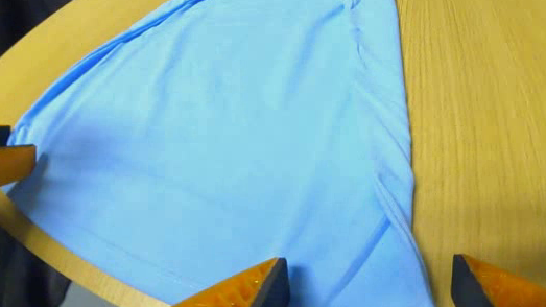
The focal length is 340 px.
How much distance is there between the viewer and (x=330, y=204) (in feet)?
0.58

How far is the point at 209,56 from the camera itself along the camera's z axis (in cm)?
29.7

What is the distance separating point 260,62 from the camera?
27.4 centimetres

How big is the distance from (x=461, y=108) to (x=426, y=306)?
14.8cm

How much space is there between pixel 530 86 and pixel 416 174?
0.14 metres

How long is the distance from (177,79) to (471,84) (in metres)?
0.24

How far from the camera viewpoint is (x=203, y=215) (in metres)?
0.19

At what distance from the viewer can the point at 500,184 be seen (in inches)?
6.08

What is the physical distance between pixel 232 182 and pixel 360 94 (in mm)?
110

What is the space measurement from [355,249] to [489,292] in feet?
0.24

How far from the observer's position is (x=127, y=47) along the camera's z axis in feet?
1.15

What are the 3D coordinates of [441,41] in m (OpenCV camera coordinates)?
(0.142, -0.111, 0.246)

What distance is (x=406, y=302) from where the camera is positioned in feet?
0.44

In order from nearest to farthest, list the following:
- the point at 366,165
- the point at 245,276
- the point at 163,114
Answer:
the point at 245,276 → the point at 366,165 → the point at 163,114

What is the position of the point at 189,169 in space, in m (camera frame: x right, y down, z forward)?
(-0.056, 0.013, 0.216)

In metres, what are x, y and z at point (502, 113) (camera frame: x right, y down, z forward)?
(0.153, -0.029, 0.183)

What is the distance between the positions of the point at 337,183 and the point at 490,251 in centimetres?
9.4

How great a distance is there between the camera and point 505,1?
28.0cm

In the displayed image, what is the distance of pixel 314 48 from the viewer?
27.1cm

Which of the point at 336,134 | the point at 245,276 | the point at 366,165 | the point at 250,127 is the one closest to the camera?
the point at 245,276

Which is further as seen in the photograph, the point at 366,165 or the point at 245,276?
the point at 366,165

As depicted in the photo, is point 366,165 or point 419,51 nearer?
point 366,165

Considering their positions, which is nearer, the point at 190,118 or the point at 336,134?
the point at 336,134
